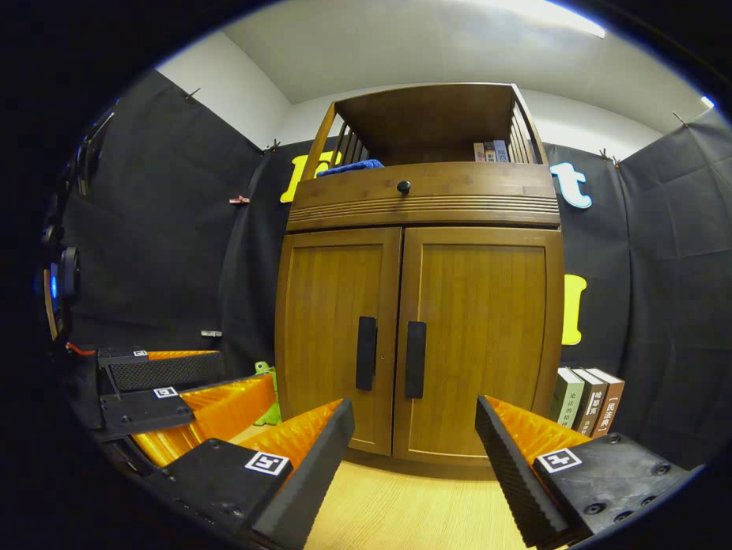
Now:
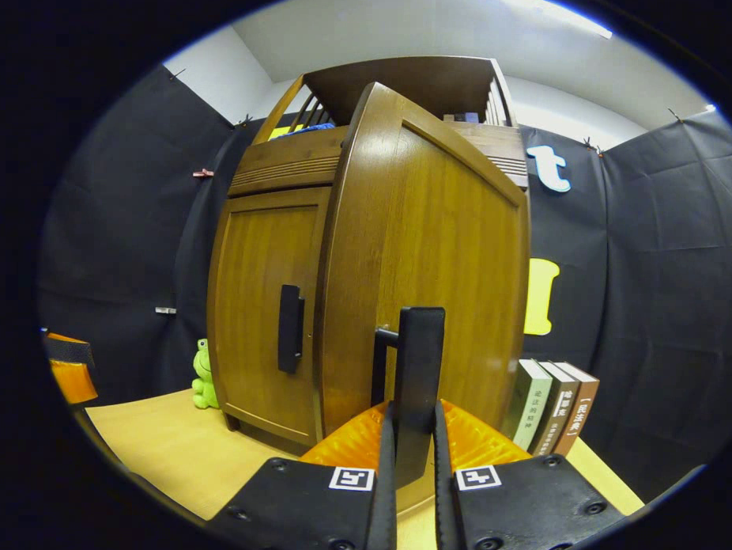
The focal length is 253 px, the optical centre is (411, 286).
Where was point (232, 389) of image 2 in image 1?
[300, 408]
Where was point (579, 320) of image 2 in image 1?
[606, 329]
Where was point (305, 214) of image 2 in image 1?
[371, 252]
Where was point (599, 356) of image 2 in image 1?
[627, 360]
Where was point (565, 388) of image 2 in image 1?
[596, 389]
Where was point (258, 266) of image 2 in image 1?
[329, 298]
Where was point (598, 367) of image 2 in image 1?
[626, 371]
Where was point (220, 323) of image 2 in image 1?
[290, 349]
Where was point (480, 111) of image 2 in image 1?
[506, 138]
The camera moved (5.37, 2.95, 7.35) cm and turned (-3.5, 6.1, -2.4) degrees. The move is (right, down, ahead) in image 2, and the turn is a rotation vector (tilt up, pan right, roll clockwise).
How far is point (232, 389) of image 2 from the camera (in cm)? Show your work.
Match in image 1: (300, 408)
Lens distortion: too large to triangulate
Depth ≈ 37.5 cm
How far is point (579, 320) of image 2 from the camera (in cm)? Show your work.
Match in image 1: (606, 329)
Lens distortion: too large to triangulate
Depth ≈ 89.4 cm
